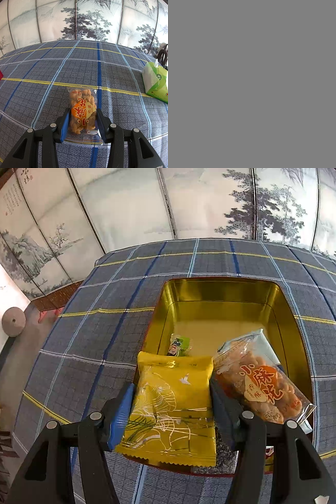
In this image, the depth of the open gold tin at <224, 295> is roughly 9.2 in.
The front-to-back separation from the small green wrapped candy at <179, 344> back to the spot at pixel <58, 231> is 22.8 in.
As the crow flies, the open gold tin at <224, 295> to the yellow snack packet at <173, 408> is 7.8 in.
Of the yellow snack packet at <173, 408> and the spot at pixel <44, 318>, the one in front from the camera's view is the yellow snack packet at <173, 408>.
